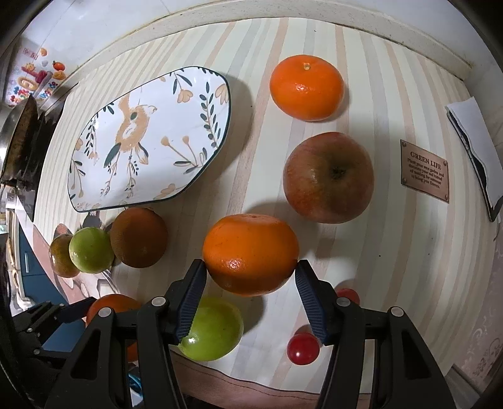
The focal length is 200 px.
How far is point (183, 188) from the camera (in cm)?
14.8
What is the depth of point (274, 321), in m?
0.150
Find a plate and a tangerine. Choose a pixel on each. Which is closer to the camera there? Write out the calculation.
Plate: pixel (142, 149), depth ≈ 18.8 cm
Tangerine: pixel (250, 253), depth ≈ 9.9 cm
Comparison: 9.9 < 18.8
Closer to the camera: tangerine
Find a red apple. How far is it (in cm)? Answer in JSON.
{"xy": [329, 172], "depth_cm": 9.6}
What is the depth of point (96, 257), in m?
0.158
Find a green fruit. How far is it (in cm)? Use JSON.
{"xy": [217, 327], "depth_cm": 11.7}
